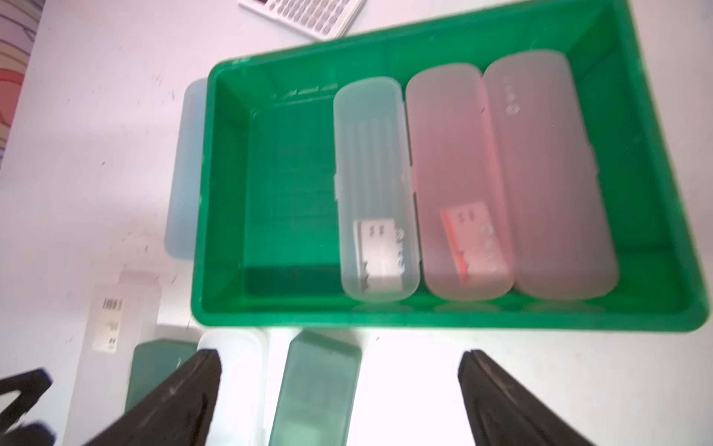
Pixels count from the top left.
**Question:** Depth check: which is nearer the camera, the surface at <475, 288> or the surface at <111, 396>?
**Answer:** The surface at <475, 288>.

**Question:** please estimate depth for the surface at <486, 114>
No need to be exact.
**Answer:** 25 cm.

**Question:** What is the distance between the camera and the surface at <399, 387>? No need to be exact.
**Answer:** 24 cm.

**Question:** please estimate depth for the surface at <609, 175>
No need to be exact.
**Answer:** 21 cm.

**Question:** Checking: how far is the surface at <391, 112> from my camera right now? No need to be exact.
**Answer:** 26 cm.

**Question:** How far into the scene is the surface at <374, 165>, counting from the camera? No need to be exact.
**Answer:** 26 cm.

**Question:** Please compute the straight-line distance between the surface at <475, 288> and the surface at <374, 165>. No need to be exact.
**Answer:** 14 cm.

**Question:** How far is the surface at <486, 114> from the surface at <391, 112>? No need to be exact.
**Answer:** 9 cm.

